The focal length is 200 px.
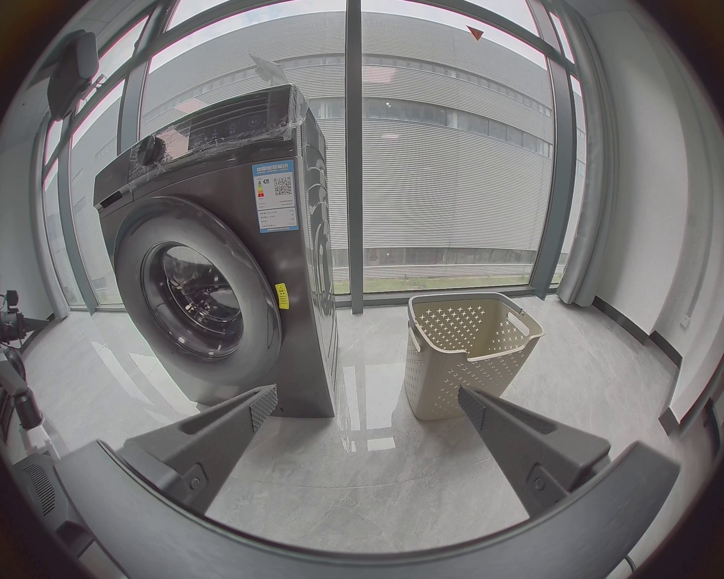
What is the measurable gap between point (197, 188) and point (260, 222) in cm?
13.6

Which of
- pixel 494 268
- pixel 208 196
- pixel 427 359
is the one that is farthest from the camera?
pixel 494 268

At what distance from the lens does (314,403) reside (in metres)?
0.52

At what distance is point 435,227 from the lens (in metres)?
1.09

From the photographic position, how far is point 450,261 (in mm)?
1207

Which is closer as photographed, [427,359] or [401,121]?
[427,359]

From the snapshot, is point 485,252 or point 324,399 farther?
point 485,252

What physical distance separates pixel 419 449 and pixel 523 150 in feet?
5.46

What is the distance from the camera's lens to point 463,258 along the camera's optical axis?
1204 mm

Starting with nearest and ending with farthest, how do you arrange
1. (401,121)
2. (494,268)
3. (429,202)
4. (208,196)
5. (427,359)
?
(208,196)
(427,359)
(401,121)
(429,202)
(494,268)

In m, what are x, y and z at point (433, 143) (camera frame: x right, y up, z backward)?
(0.372, 0.766, -0.851)

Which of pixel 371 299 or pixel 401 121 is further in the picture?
pixel 371 299

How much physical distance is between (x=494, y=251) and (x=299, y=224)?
1376mm

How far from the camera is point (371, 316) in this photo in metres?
1.12

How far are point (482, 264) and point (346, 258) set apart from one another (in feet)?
3.09

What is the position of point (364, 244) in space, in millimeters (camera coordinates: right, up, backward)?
(5, 246, -1088)

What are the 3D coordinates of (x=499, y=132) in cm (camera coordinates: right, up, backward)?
(81.0, 92.6, -81.4)

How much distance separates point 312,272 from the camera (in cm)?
35.2

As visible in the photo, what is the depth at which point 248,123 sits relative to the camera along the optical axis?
0.21m

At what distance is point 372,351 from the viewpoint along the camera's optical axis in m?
0.87

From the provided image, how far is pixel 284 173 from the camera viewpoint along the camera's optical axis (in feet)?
0.84

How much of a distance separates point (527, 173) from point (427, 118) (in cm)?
78.5

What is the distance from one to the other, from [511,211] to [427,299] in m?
1.06
